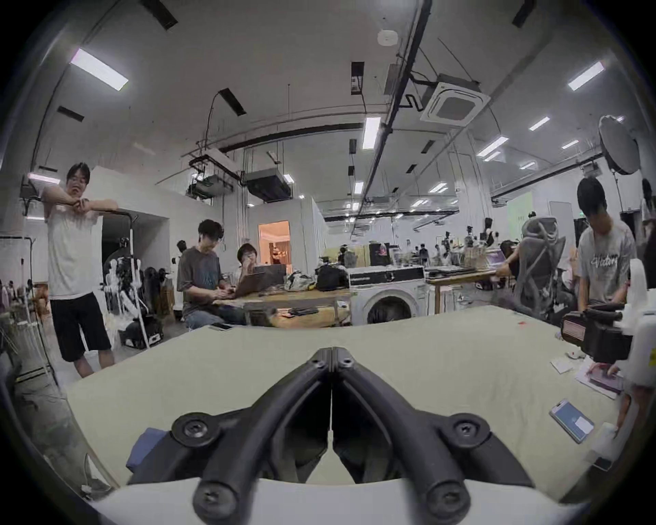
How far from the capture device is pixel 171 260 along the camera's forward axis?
3.71 m

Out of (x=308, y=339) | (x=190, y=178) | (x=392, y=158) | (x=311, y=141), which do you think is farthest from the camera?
(x=392, y=158)

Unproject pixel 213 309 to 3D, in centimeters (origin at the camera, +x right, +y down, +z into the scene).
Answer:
(-99.4, 40.0, 147.5)

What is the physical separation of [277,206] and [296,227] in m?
1.00

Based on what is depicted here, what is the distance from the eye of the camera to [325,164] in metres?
7.78

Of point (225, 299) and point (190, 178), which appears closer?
point (225, 299)

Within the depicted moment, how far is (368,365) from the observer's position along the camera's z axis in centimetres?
63.0

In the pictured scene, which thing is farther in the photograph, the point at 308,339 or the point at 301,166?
the point at 301,166

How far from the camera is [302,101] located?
4022 millimetres

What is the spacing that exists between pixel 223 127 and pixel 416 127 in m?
6.32

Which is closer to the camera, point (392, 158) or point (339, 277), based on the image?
point (339, 277)

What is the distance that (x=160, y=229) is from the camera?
3703 mm

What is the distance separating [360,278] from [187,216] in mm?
5282

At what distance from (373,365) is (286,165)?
27.798 feet

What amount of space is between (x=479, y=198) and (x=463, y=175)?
0.96 meters

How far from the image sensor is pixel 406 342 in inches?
30.44

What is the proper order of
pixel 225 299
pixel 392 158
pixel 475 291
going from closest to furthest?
1. pixel 225 299
2. pixel 475 291
3. pixel 392 158

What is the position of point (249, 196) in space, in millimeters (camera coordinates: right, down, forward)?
(-2821, -2400, 6334)

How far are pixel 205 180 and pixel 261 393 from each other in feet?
19.38

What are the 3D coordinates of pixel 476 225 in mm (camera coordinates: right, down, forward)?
(4869, -1229, 5125)

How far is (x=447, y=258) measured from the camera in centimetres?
587.6

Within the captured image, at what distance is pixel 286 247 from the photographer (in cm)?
648.4

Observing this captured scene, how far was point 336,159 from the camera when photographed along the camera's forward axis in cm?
744.1
